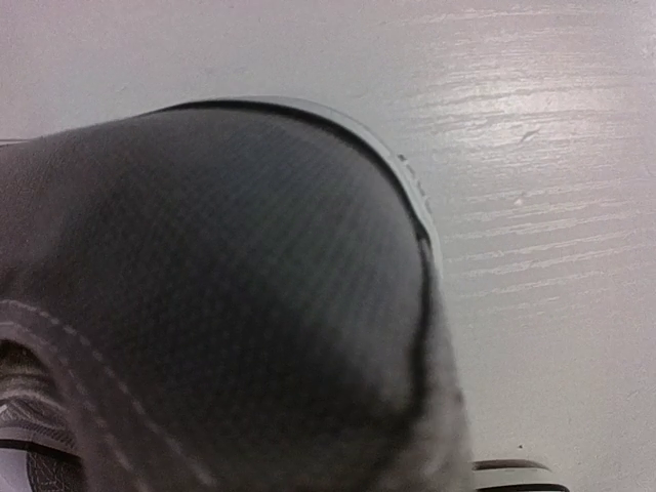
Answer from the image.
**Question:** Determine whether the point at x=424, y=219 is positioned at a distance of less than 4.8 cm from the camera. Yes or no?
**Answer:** No.

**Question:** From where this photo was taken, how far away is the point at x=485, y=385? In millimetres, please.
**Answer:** Looks like 85 mm.

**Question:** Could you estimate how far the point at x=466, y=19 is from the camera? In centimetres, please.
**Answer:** I'd estimate 6.3 cm.

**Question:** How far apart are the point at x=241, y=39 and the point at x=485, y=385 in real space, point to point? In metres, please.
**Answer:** About 0.111 m.

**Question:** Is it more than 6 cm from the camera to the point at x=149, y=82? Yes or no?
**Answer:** Yes.

